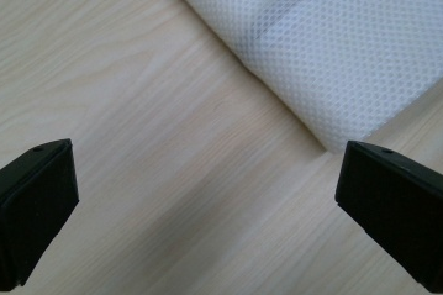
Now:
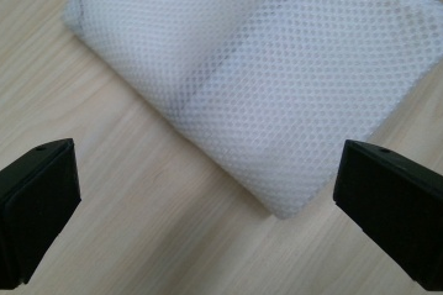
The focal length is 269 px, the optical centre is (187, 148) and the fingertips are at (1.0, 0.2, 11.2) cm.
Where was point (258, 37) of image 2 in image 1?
out of view
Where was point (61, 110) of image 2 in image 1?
[130, 34]
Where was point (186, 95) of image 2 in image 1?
[257, 32]
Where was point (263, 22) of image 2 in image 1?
out of view
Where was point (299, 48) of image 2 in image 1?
out of view
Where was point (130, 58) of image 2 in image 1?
out of view
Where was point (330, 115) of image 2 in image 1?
[402, 56]
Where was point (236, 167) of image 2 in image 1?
[296, 103]
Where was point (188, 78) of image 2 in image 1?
[260, 16]
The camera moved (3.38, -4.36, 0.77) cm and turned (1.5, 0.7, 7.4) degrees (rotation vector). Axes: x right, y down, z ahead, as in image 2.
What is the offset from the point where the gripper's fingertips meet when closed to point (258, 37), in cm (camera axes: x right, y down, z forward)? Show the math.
Same point in image 1: out of view, so can't triangulate
Depth by eye ≈ 16.1 cm
Right of the camera = (x - centre x) × depth / focal length = (258 - 187) × 16.1 / 269 = 4.2 cm
Down from the camera = (y - centre y) × depth / focal length = (37 - 148) × 16.1 / 269 = -6.6 cm
Offset = (right, down, depth) - fingertips = (4.2, -6.6, 16.1) - (1.0, 0.2, 11.2) = (3.2, -6.8, 4.9) cm
Between the fingers? no
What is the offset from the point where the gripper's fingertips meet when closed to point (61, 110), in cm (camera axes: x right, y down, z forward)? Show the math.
Same point in image 1: (130, 34)
Lens distortion: small
Corrected for the turn = (130, 34) rotated by (-1.5, -0.7, -7.4) degrees = (113, 50)
Parallax in y = 50 - 110 = -60 px
Pixels from centre = 50 - 148 = -98 px
Depth = (focal length × move down - pixels from centre × move ahead) / parallax = (269 × (-4.36) - (-98) × 0.77) / (-60) = (-1172.84 - (-75.46)) / (-60) = -1097.38 / (-60) = 18.3 cm
Right of the camera = (x - centre x) × depth / focal length = (61 - 187) × 18.3 / 269 = -8.6 cm
Down from the camera = (y - centre y) × depth / focal length = (110 - 148) × 18.3 / 269 = -2.6 cm
Offset = (right, down, depth) - fingertips = (-8.6, -2.6, 18.3) - (1.0, 0.2, 11.2) = (-9.6, -2.8, 7.1) cm
Between the fingers? no
